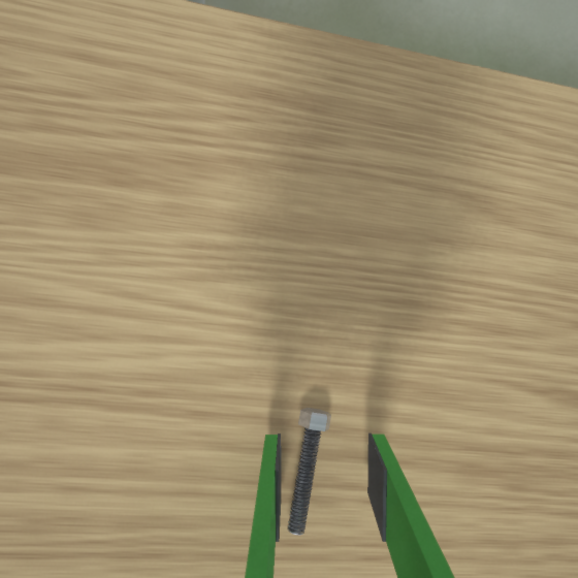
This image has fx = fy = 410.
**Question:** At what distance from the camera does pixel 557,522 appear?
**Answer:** 155 millimeters.

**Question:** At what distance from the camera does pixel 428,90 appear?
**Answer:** 161 millimeters.

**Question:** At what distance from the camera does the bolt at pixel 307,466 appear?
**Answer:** 133 millimeters.

